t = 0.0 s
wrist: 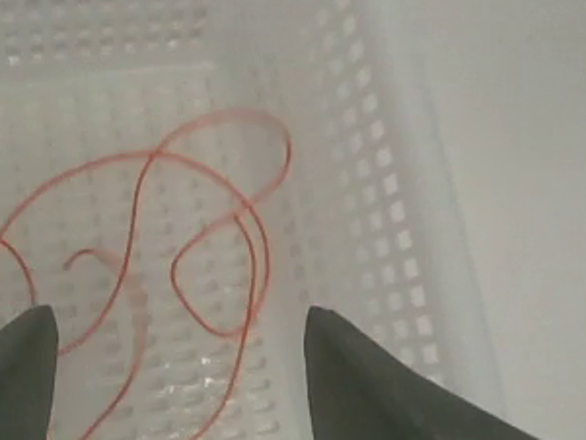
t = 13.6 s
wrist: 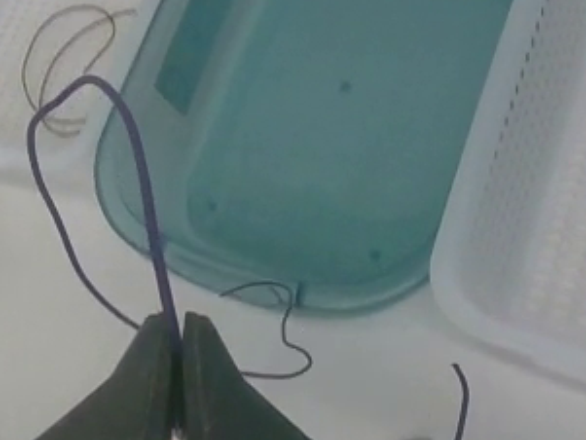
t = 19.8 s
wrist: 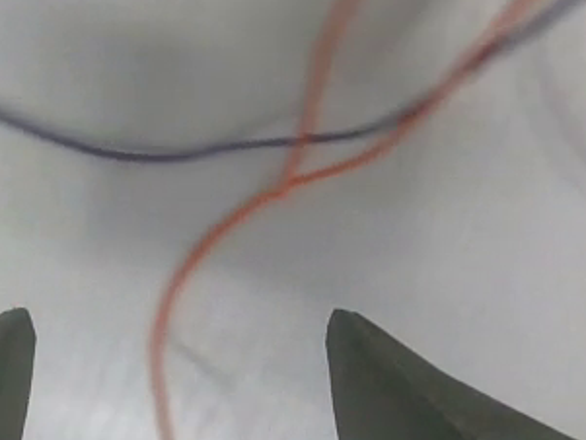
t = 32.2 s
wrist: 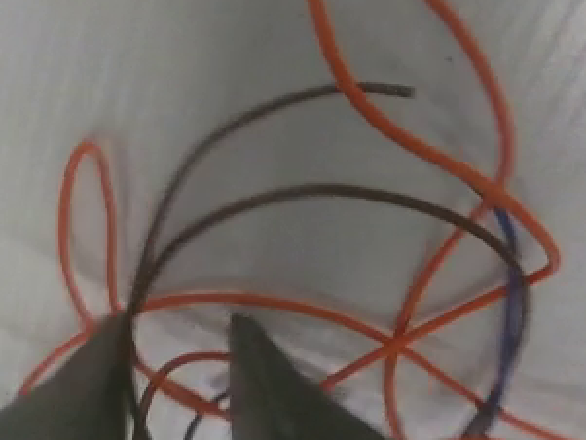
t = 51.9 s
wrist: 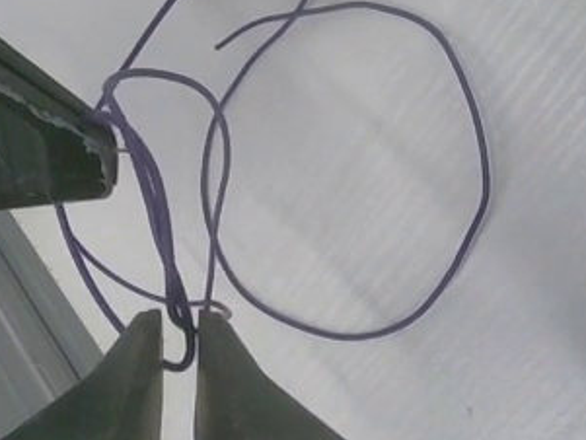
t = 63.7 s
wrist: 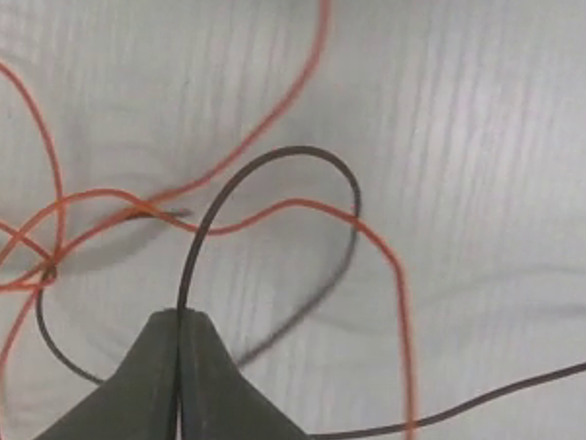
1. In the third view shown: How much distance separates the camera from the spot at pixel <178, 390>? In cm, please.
20.2 centimetres
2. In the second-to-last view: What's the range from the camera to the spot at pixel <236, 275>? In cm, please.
27.0 centimetres
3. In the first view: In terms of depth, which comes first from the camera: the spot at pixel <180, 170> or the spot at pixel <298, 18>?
The spot at pixel <298, 18>
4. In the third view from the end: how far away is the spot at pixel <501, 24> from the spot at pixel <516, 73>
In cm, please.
0.8 centimetres
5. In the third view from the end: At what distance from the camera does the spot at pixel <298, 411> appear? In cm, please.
10.3 centimetres
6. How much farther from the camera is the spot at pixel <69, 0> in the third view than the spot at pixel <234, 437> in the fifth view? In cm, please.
8.1 centimetres
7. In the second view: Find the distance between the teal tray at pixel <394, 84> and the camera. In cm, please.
58.8 centimetres
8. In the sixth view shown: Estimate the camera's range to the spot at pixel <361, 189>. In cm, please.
21.4 centimetres
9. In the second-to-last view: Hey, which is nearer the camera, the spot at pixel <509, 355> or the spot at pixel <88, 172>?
The spot at pixel <88, 172>
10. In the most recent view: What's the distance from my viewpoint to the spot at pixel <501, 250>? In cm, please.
21.5 centimetres
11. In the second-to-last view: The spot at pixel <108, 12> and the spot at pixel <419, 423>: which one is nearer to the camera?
The spot at pixel <419, 423>
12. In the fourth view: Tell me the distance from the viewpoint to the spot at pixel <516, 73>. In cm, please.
12.9 centimetres
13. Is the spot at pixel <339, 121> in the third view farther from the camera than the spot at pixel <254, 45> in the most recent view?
No
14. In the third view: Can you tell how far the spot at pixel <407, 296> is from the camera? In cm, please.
19.1 centimetres
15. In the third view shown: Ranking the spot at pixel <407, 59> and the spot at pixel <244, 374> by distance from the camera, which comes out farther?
The spot at pixel <244, 374>
